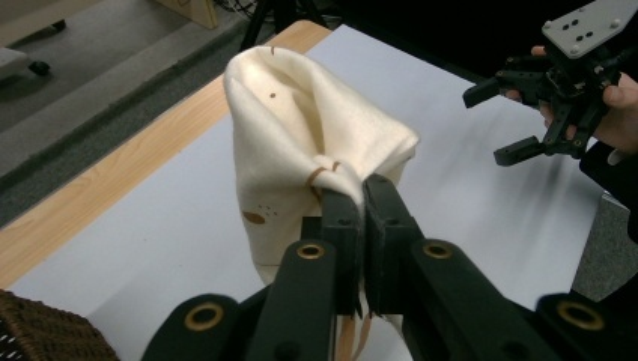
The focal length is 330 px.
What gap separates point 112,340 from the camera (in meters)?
0.332

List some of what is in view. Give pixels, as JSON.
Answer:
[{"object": "cream cloth", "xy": [301, 143]}]

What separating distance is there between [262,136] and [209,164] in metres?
0.370

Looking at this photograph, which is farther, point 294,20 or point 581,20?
point 294,20

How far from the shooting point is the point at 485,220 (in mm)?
410

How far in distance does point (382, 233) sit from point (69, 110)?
164.6 centimetres

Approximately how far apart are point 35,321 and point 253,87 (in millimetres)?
279

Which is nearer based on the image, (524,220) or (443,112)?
(524,220)

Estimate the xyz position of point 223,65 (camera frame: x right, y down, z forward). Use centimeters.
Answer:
(-44.5, -53.5, 151.1)

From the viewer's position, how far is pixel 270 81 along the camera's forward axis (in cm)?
12.8

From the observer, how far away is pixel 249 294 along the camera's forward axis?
35.8cm

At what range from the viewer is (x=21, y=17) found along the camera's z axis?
107.6cm

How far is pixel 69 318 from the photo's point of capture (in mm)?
311

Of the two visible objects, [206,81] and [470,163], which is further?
[206,81]

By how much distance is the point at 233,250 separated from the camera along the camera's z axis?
0.386m

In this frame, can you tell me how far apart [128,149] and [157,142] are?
4.2 centimetres

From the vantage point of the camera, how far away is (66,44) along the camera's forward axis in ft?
5.110

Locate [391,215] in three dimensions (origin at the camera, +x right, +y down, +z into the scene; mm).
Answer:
(18, 9, 82)
